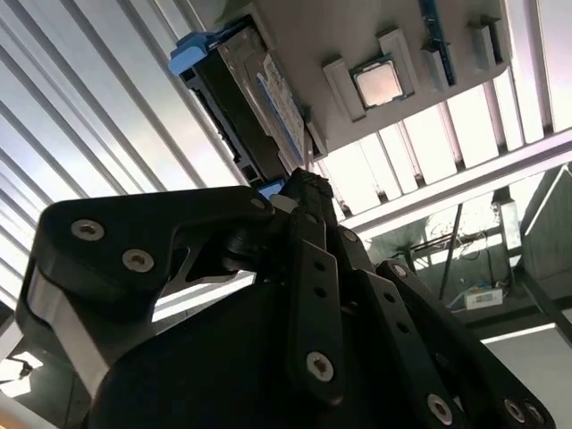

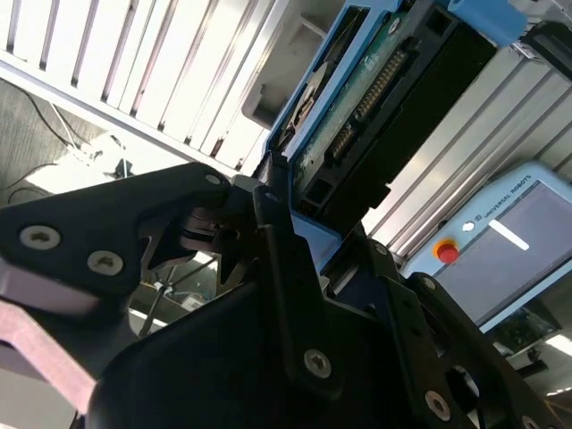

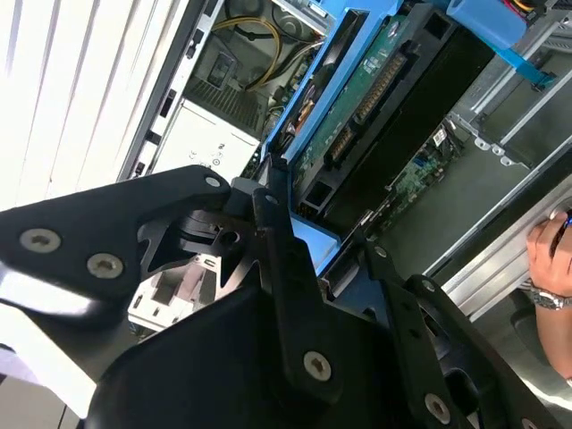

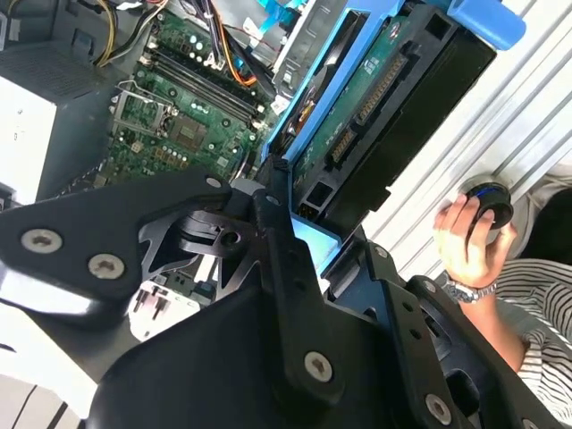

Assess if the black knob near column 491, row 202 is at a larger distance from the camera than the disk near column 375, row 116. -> yep
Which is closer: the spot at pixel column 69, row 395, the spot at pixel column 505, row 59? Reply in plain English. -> The spot at pixel column 69, row 395 is nearer the lens.
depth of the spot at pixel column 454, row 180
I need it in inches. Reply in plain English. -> Approximately 19.7 in.
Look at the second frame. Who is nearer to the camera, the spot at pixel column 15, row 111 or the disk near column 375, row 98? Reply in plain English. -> the disk near column 375, row 98
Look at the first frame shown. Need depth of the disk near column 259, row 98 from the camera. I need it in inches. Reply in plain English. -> It's roughly 7.0 in from the lens.
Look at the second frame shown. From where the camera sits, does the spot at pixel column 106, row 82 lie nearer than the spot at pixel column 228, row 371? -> nope
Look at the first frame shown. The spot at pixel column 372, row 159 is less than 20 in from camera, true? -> yep
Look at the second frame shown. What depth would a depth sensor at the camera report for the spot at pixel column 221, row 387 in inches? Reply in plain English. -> Approximately 2.4 in.
